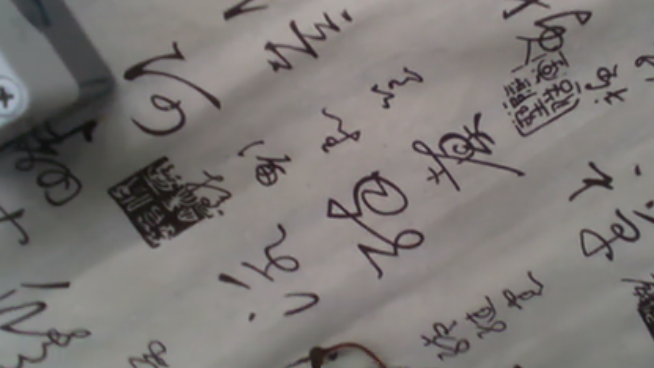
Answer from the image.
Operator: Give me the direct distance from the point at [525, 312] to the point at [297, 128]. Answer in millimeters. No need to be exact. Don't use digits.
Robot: one hundred twenty-nine millimetres
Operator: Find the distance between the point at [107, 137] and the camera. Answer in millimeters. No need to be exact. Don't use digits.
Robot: two hundred ninety-five millimetres
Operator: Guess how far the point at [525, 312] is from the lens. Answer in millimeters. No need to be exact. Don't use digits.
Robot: three hundred nine millimetres
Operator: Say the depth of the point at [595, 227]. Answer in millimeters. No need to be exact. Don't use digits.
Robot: three hundred one millimetres
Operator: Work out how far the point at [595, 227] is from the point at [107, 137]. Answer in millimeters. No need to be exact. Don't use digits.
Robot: two hundred seven millimetres
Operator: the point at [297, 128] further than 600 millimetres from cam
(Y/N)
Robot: N
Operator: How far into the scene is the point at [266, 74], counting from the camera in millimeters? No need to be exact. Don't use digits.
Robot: two hundred eighty-eight millimetres
